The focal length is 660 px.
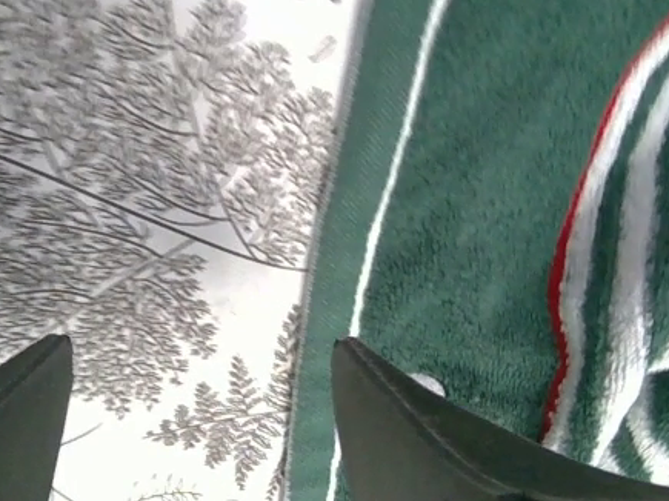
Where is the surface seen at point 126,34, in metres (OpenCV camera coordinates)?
(-0.043, -0.045, 0.133)

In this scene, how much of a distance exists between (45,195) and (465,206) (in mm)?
110

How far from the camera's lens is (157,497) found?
18.1cm

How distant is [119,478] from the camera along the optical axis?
0.565ft

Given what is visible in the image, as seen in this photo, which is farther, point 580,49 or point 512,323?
point 512,323

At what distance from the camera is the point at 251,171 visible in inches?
6.27

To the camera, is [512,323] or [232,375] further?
[512,323]

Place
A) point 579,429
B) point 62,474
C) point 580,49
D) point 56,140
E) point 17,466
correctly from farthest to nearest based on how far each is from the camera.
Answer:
point 579,429 > point 580,49 > point 62,474 > point 56,140 > point 17,466

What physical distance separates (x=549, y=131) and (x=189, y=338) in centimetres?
11.4

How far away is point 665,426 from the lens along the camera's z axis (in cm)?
22.7

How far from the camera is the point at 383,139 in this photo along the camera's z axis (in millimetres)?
170

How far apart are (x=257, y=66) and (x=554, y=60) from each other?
82mm

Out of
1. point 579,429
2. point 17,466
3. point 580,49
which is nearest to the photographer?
point 17,466

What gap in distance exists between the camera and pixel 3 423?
94mm

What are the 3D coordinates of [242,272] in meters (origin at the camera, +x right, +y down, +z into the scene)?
(-0.024, 0.006, 0.168)

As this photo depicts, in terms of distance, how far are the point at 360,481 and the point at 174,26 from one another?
99mm

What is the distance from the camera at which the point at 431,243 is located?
0.618 feet

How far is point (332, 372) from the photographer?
15.3cm

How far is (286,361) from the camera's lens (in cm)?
18.7

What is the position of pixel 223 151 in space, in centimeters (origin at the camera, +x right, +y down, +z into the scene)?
(-2.6, -2.3, 15.4)

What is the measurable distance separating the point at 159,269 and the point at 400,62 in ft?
0.249

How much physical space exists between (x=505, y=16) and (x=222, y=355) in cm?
11.1

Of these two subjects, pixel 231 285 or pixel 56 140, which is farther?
pixel 231 285
